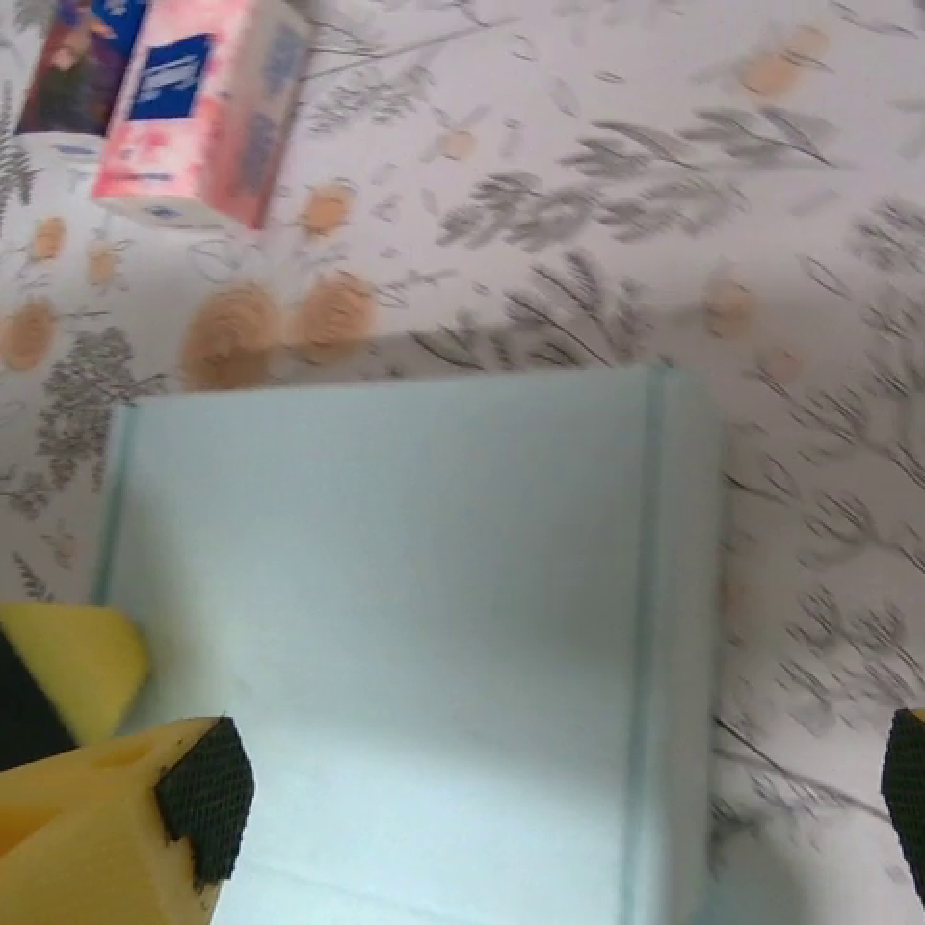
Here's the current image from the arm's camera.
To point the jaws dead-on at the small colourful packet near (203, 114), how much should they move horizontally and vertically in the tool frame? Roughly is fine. left 11 centimeters, then up 7 centimeters
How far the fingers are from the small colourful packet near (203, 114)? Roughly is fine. 22 centimeters
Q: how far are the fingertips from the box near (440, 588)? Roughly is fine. 6 centimeters
